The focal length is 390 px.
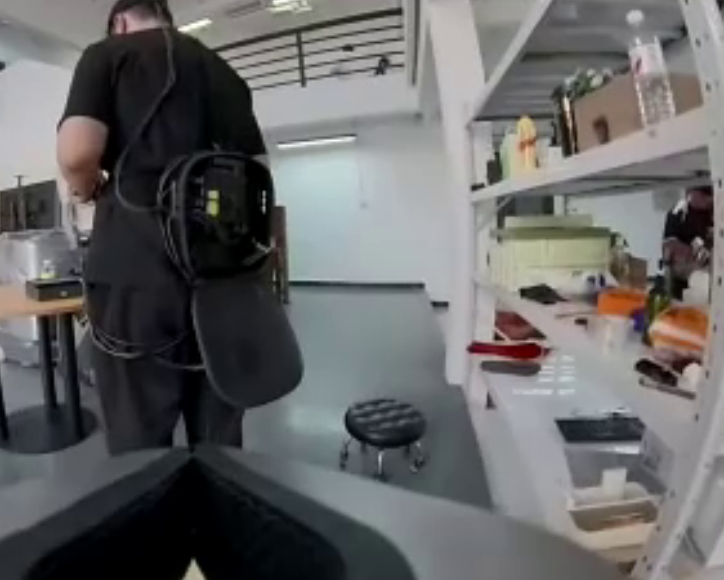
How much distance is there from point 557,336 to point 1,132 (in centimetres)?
611.2

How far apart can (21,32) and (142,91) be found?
7051 millimetres

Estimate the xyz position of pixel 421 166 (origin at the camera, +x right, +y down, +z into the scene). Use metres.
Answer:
(0.835, -1.610, 5.350)

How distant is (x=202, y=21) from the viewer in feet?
18.935

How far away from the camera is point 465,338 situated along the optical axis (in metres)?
2.410

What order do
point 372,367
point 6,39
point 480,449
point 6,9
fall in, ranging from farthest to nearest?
point 6,39, point 6,9, point 372,367, point 480,449

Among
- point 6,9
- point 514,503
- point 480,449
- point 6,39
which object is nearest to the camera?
point 514,503

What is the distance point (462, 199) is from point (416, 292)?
323.1 cm

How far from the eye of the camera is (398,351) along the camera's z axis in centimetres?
311.4

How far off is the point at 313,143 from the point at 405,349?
10.877ft

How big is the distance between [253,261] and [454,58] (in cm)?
198.2

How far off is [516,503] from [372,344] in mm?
1850

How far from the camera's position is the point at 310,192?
553.8 cm

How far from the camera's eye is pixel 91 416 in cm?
170.3

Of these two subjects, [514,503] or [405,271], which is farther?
[405,271]

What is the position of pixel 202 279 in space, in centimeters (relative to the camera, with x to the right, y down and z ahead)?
(-32.2, -1.9, 76.2)

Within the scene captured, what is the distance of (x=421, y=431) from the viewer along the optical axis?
1.582 meters

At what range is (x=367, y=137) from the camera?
5.346 metres

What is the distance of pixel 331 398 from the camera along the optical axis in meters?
2.280

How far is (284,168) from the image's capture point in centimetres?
550.9

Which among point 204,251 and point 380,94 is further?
point 380,94

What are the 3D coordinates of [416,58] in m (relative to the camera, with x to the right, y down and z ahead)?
(0.613, -2.064, 3.433)

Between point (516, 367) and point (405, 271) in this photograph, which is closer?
point (516, 367)
